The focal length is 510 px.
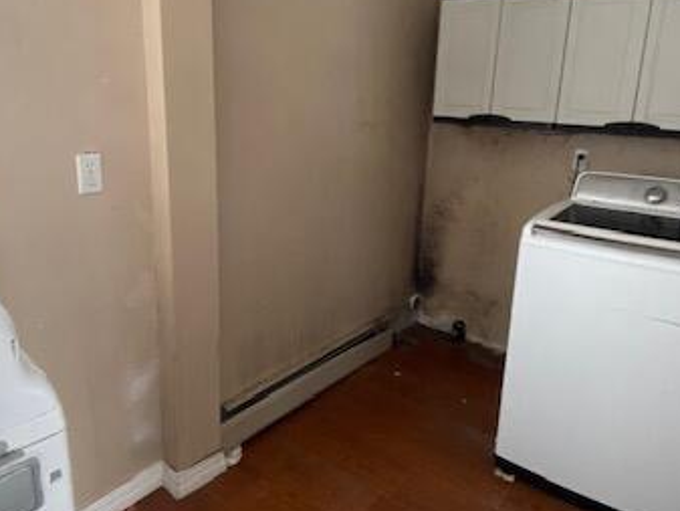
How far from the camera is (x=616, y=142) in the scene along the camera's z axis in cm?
235

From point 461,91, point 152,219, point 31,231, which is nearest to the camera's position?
point 31,231

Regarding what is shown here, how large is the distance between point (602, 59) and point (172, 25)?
1.68 m

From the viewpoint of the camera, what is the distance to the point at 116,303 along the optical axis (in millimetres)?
1662

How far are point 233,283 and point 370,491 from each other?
930 millimetres

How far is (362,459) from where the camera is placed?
6.87 ft

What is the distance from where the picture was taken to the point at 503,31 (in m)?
2.28

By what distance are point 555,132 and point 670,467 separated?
1.55 m

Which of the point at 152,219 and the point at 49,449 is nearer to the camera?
the point at 49,449

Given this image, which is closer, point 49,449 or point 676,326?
point 49,449

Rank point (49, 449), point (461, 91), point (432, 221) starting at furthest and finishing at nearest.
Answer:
1. point (432, 221)
2. point (461, 91)
3. point (49, 449)

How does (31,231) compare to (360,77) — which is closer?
(31,231)

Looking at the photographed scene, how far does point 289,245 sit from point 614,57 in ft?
5.13

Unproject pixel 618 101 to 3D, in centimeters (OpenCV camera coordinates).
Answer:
(116, -64, 204)

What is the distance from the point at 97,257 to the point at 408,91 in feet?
5.86

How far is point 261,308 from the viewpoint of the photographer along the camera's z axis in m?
2.18

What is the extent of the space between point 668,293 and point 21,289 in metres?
1.85

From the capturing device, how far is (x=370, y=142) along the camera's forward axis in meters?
2.53

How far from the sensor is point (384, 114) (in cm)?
257

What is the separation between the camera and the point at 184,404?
1.82 meters

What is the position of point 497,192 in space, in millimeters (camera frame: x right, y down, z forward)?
(880, -351, 2775)

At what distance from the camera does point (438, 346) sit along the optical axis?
2998 millimetres

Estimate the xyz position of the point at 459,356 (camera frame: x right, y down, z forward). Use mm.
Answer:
(684, 561, 2890)
